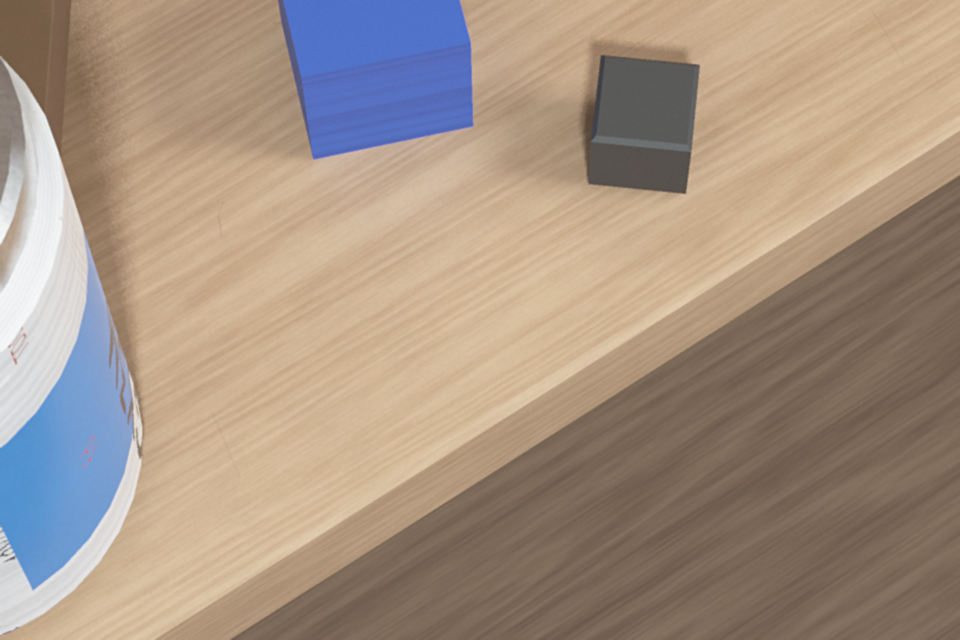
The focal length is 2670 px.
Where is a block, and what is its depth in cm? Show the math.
Location: (643, 124)
Endpoints: (637, 188), (649, 60)
Size in pixels = √((649 − 637)² + (188 − 60)²) = 129 px
Physical size ≈ 2.8 cm
Distance = focal length × physical size ÷ size in pixels = 2670 × 2.8 ÷ 129 = 58.0 cm
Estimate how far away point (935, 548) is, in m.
1.497
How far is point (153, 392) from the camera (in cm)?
55.8
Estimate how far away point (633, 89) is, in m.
0.563
